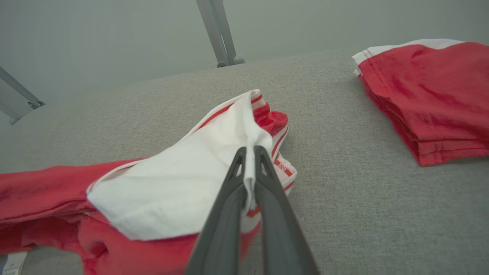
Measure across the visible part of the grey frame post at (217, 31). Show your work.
Physical size ≈ 6.5 cm
Edge pixels: (208, 35), (229, 28)
Size in pixels = √((229 − 208)² + (35 − 28)²) = 22 px
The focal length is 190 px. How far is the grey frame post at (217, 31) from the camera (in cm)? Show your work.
Distance = focal length × physical size ÷ size in pixels = 190 × 6.5 ÷ 22 = 56.1 cm
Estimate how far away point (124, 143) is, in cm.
26.9
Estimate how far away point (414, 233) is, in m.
0.136
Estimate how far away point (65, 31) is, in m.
0.560
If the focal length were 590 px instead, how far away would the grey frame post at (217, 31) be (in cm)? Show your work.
Distance = focal length × physical size ÷ size in pixels = 590 × 6.5 ÷ 22 = 174.3 cm
